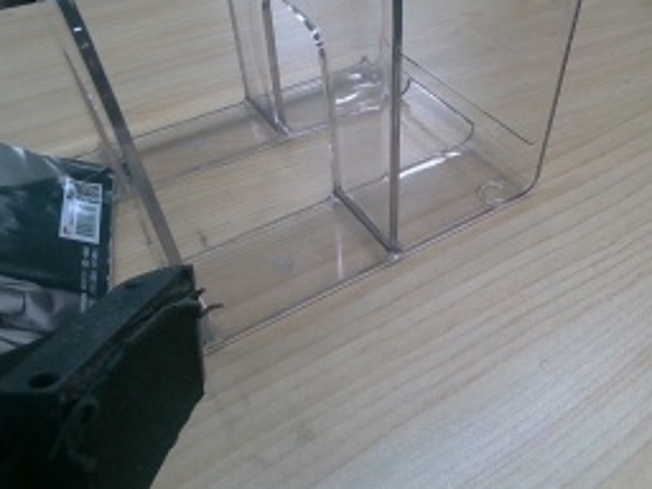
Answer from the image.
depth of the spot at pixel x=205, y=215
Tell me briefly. I'd say 254 mm.
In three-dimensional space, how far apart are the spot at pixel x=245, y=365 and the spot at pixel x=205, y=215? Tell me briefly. Around 83 mm, point to point.
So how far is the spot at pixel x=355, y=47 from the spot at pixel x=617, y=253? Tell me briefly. My estimate is 137 mm.
